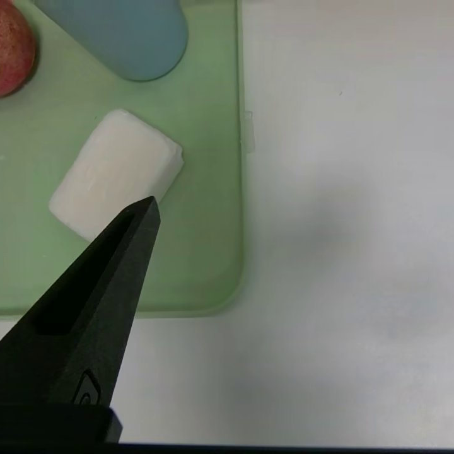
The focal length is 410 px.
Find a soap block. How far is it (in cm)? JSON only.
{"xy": [128, 164], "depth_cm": 26.7}
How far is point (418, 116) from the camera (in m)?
0.275
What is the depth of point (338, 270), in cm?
26.9
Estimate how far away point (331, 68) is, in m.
0.288
